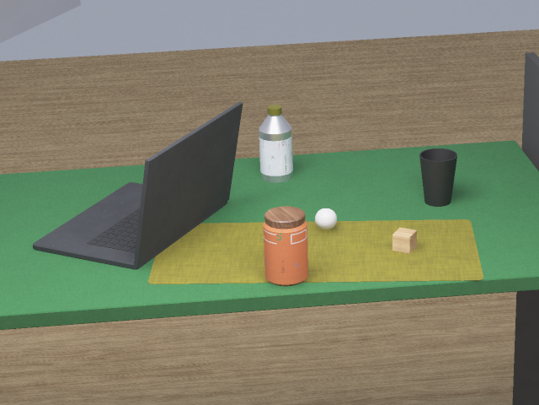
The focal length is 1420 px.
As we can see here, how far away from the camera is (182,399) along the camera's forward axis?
3935mm

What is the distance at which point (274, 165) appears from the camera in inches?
116.77

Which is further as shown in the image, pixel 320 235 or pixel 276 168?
pixel 276 168

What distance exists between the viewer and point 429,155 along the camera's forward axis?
2.849 metres

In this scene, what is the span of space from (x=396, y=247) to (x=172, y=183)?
0.432 meters

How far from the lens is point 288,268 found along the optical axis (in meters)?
2.495

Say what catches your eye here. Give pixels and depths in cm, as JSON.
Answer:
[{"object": "jar", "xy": [285, 245], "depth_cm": 247.8}, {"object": "bottle", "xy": [275, 147], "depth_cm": 295.0}]

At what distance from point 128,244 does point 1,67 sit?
4.482 m

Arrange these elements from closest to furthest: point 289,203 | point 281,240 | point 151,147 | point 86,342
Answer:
1. point 281,240
2. point 289,203
3. point 86,342
4. point 151,147

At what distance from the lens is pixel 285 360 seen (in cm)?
412.1

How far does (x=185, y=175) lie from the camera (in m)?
2.652

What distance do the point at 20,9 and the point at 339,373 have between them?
408.7 centimetres

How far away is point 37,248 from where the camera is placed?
8.833ft

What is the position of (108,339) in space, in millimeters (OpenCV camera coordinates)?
(-487, 413, 4280)

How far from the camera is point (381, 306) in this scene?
4.423m

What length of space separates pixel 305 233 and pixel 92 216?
52.5 centimetres

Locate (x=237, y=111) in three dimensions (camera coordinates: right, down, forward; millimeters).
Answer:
(-62, -177, 2774)

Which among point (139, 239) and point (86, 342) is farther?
point (86, 342)
